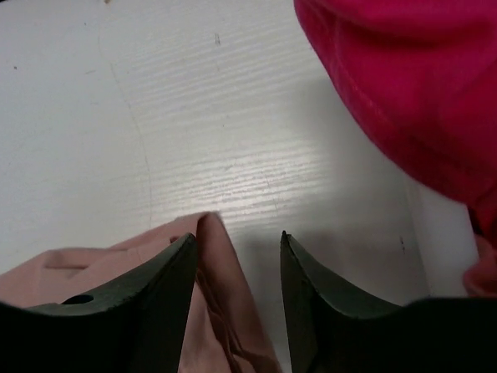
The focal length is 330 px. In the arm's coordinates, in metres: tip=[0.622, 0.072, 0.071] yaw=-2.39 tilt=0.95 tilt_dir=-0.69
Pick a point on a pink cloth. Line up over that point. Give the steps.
Pink cloth: at (228, 363)
Going straight down, the gripper lands at: (255, 237)
Offset right in the picture ≈ -0.013 m
Offset up in the picture ≈ -0.071 m
Picture right, in the arm's axes = (cos(yaw), sin(yaw)) = (cos(-2.39), sin(-2.39)) = (-0.731, -0.683)
Picture up, in the arm's axes = (-sin(yaw), cos(yaw)) = (0.683, -0.731)
Move = offset right × picture right + offset up × picture up = -0.013 × (-0.731, -0.683) + (-0.071) × (0.683, -0.731) = (-0.039, 0.061) m
New position = tip + move = (0.622, 0.072) + (-0.039, 0.061) = (0.583, 0.133) m
Length of the move = √((-0.039)² + 0.061²) = 0.072 m
Lined up already (within 0.02 m)? 0.072 ≥ 0.02, so no
